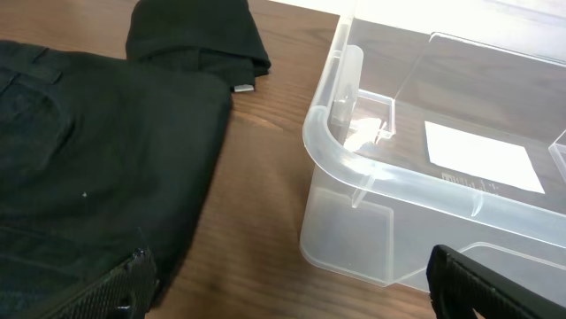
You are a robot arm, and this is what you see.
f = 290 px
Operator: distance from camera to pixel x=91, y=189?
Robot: About 0.204 m
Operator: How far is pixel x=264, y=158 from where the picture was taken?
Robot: About 0.288 m
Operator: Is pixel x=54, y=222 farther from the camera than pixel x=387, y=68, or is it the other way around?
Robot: Pixel x=387, y=68
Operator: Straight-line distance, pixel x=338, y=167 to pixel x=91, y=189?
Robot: About 0.182 m
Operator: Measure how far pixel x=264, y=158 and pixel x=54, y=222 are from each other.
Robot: About 0.172 m
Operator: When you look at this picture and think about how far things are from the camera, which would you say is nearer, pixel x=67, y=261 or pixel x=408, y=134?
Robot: Pixel x=67, y=261
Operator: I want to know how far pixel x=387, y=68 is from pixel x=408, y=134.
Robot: About 0.085 m
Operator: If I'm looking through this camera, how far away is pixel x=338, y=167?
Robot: About 0.120 m
